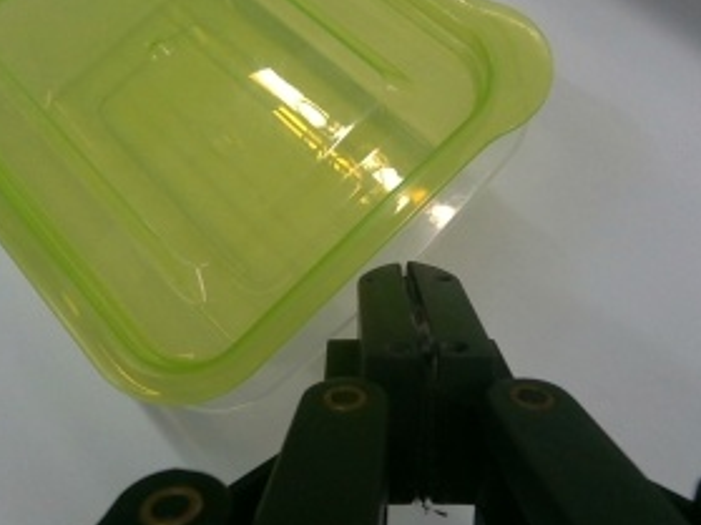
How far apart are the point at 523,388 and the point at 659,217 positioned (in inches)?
4.06

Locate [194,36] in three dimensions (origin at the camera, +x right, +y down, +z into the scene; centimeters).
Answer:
(-5.3, -7.8, 19.0)

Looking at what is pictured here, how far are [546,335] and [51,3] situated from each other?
0.677 ft

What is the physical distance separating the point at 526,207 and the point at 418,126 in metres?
0.041

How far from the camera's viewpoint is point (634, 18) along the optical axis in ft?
0.555

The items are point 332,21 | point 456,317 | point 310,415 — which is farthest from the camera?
point 332,21

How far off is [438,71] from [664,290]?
93mm

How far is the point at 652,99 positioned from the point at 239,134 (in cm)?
12.6

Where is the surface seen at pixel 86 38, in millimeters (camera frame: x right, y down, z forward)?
(-93, -79, 196)

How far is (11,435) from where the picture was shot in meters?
0.161

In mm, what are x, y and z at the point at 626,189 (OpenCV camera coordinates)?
(79, -21, 154)

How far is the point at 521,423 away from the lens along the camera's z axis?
2.60 inches

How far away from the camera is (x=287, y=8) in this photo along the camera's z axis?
0.188 meters

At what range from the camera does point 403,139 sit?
0.168 metres

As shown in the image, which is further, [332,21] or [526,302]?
[332,21]

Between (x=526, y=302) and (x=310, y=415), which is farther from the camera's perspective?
(x=526, y=302)

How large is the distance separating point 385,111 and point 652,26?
0.086 meters

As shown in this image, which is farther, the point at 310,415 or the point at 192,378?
the point at 192,378

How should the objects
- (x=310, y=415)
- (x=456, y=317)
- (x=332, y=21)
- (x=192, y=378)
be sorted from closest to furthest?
(x=310, y=415), (x=456, y=317), (x=192, y=378), (x=332, y=21)

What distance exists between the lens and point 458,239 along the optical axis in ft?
0.518

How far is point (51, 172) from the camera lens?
18.2cm

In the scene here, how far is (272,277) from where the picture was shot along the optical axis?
0.161 meters

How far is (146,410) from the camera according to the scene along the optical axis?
0.157 meters
